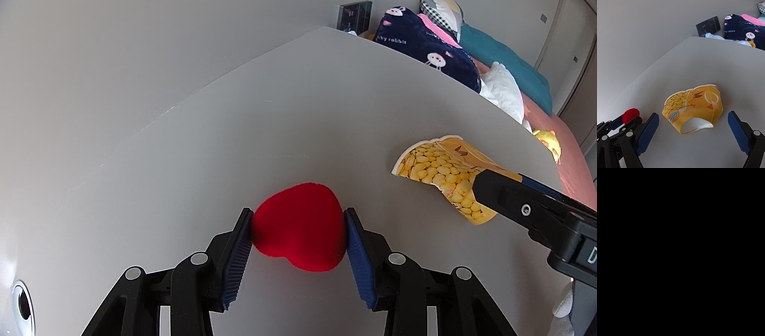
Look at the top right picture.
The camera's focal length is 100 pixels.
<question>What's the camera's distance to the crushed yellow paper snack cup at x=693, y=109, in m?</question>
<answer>0.116</answer>
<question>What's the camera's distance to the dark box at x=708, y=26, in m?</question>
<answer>0.414</answer>
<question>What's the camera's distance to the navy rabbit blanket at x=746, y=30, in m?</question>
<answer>0.324</answer>
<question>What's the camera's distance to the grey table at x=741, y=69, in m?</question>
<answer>0.180</answer>
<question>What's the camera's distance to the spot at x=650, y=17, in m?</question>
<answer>0.262</answer>
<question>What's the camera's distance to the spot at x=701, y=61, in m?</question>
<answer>0.244</answer>
